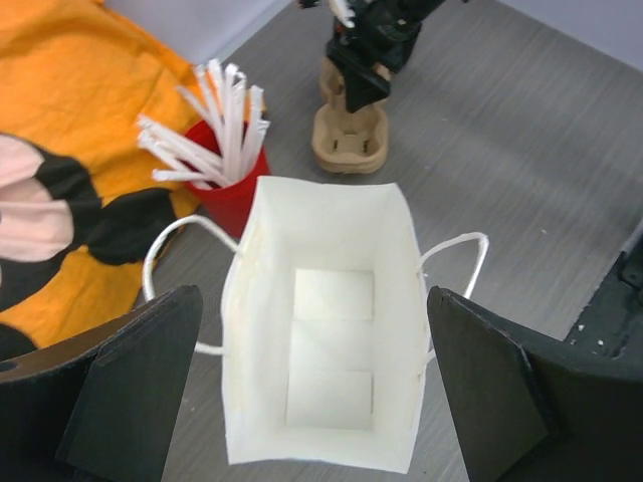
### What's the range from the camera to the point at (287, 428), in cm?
about 49.6 centimeters

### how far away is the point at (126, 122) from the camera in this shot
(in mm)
about 467 millimeters

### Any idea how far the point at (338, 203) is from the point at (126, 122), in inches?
about 11.9 inches

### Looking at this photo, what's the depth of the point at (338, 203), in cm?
about 33.3 centimeters

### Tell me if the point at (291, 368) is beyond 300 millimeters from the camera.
yes

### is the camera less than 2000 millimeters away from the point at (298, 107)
yes

